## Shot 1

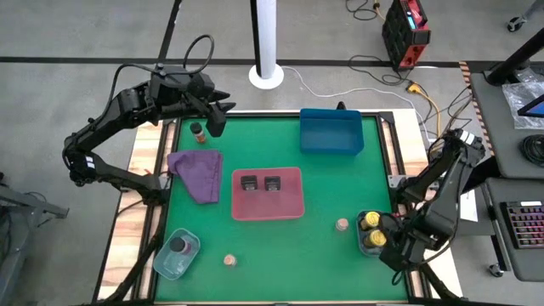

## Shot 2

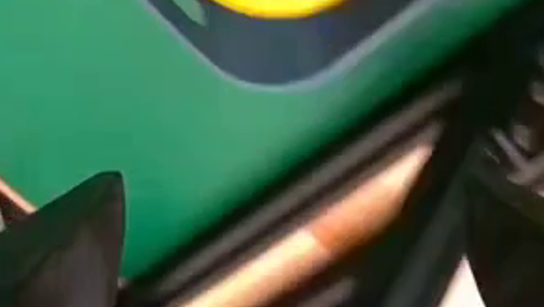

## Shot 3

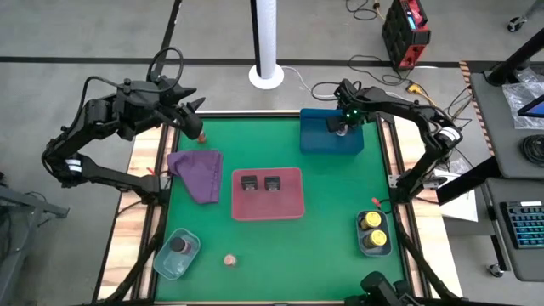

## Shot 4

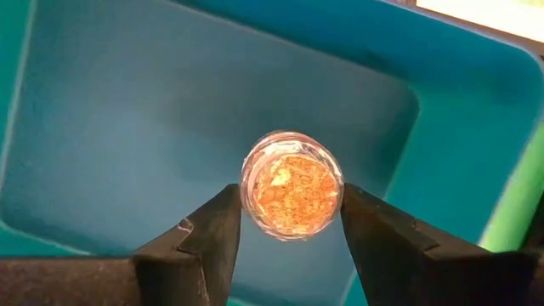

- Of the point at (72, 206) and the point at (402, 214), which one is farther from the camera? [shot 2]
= point at (402, 214)
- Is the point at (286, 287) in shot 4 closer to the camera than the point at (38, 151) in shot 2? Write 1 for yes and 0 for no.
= 1
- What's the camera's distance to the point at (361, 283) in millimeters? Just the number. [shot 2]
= 192
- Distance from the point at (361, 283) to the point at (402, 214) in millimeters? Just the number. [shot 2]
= 26
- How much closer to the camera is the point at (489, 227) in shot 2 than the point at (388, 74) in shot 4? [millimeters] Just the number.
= 65
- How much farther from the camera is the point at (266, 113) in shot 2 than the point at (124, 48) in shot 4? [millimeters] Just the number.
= 106
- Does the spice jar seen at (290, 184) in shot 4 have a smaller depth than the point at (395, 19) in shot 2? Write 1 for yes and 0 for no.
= 1
